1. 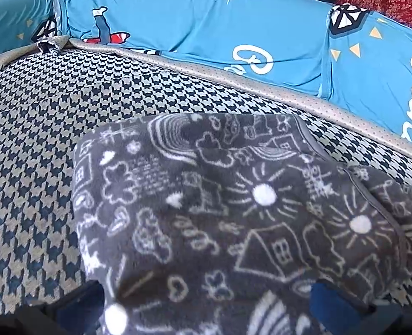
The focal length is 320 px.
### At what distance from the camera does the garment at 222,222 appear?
19.5 centimetres

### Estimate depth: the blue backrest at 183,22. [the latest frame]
57.0 centimetres

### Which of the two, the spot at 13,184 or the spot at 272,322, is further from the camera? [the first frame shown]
the spot at 13,184

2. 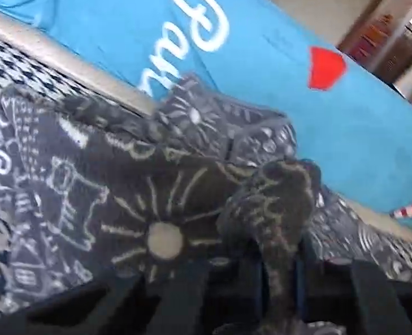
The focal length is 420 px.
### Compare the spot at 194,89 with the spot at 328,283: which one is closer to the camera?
the spot at 328,283

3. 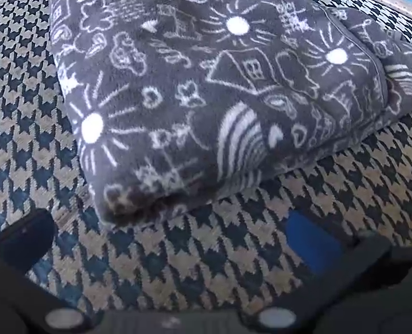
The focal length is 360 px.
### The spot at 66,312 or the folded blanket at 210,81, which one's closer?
the spot at 66,312

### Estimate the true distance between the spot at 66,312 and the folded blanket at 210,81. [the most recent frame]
16.0 centimetres

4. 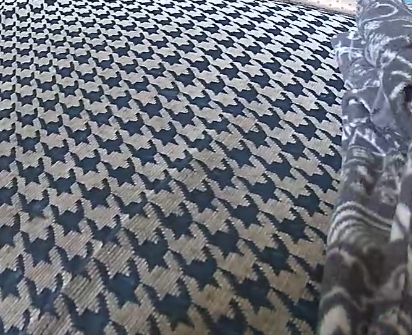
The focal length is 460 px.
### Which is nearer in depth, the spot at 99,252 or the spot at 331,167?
the spot at 99,252

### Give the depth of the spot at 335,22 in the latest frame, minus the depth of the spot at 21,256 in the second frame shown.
19.5 centimetres

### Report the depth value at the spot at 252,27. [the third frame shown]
24.5 centimetres

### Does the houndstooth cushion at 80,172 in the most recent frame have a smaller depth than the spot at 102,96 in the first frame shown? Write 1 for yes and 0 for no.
1

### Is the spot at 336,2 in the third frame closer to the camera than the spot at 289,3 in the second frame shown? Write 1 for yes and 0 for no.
1

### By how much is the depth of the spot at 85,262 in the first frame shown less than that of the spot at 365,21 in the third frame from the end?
350.4 centimetres

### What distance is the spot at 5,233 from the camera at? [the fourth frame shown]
21.0 centimetres

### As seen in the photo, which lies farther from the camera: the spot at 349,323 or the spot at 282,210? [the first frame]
the spot at 282,210

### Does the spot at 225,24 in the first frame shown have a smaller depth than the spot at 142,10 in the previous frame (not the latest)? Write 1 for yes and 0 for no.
0

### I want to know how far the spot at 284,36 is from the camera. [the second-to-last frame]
25.5 centimetres

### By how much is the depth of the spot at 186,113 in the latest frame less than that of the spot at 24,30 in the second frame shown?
11.6 centimetres

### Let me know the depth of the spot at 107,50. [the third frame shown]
20.3 centimetres

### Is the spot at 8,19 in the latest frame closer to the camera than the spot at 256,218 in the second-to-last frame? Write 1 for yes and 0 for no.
0

